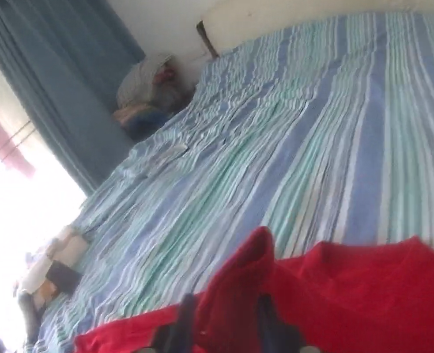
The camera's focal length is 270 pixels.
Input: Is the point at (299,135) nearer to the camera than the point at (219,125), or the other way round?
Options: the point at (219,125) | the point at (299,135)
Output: the point at (299,135)
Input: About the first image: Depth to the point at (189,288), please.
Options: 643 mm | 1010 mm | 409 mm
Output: 409 mm
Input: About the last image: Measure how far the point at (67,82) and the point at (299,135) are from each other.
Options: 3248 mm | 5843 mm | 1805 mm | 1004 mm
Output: 1805 mm
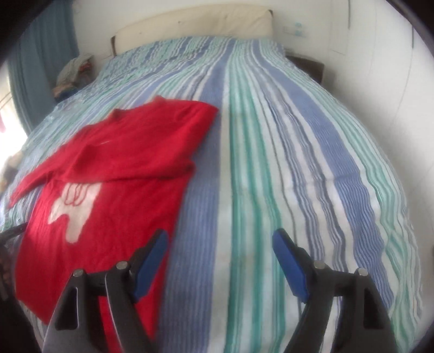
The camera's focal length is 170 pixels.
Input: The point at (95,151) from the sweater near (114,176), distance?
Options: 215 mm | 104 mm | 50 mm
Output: 104 mm
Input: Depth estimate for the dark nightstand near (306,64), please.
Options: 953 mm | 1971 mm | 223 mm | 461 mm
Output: 953 mm
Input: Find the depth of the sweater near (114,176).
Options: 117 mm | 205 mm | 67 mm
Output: 205 mm
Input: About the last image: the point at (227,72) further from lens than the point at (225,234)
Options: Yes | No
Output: Yes
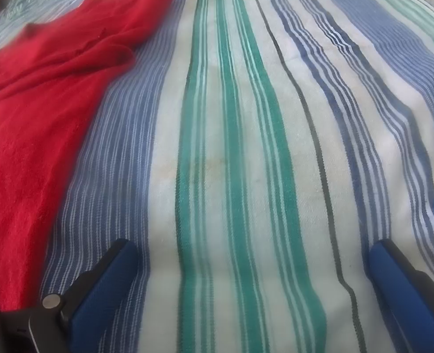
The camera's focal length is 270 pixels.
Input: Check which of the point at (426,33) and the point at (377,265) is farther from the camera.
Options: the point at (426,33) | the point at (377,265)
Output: the point at (426,33)
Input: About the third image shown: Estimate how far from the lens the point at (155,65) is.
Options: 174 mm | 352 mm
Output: 174 mm
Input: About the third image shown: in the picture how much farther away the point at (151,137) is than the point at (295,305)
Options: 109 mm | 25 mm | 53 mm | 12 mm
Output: 53 mm
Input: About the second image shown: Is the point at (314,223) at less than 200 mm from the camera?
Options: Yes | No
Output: Yes
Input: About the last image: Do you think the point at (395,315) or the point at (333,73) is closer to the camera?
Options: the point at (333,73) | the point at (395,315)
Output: the point at (395,315)
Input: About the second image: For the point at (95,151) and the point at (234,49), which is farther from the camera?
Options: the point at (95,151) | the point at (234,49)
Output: the point at (234,49)
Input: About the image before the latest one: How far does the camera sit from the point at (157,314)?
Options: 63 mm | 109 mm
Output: 109 mm
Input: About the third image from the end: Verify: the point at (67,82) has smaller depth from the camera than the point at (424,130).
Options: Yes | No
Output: No
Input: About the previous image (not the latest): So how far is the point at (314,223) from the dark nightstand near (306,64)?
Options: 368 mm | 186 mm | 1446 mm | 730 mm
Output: 1446 mm
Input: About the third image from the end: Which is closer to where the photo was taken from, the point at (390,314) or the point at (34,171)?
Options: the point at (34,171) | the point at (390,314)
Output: the point at (390,314)
